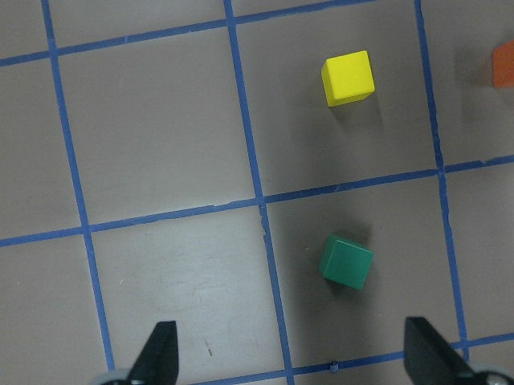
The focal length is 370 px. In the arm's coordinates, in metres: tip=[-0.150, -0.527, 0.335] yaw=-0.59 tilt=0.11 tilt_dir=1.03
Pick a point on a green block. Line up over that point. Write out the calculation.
Green block: at (345, 264)
Going straight down, the gripper lands at: (272, 236)
Offset right in the picture ≈ 0.087 m
Offset up in the picture ≈ -0.029 m
Picture right, in the arm's axes = (cos(yaw), sin(yaw)) = (cos(-0.59), sin(-0.59)) = (0.831, -0.556)
Picture up, in the arm's axes = (-sin(yaw), cos(yaw)) = (0.556, 0.831)
Move = offset right × picture right + offset up × picture up = 0.087 × (0.831, -0.556) + (-0.029) × (0.556, 0.831) = (0.056, -0.072) m
Target = tip + move = (-0.150, -0.527) + (0.056, -0.072) = (-0.094, -0.599) m
Length of the move = √(0.056² + (-0.072)²) = 0.091 m
Lined up before moving (within 0.02 m)? 0.091 ≥ 0.02, so no
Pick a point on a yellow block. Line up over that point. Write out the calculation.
Yellow block: at (347, 75)
Going straight down, the gripper lands at: (272, 236)
Offset right in the picture ≈ 0.091 m
Offset up in the picture ≈ 0.195 m
Picture right, in the arm's axes = (cos(yaw), sin(yaw)) = (cos(-0.59), sin(-0.59)) = (0.831, -0.556)
Picture up, in the arm's axes = (-sin(yaw), cos(yaw)) = (0.556, 0.831)
Move = offset right × picture right + offset up × picture up = 0.091 × (0.831, -0.556) + 0.195 × (0.556, 0.831) = (0.184, 0.111) m
Target = tip + move = (-0.150, -0.527) + (0.184, 0.111) = (0.034, -0.416) m
Length of the move = √(0.184² + 0.111²) = 0.215 m
Lined up before moving (within 0.02 m)? 0.215 ≥ 0.02, so no
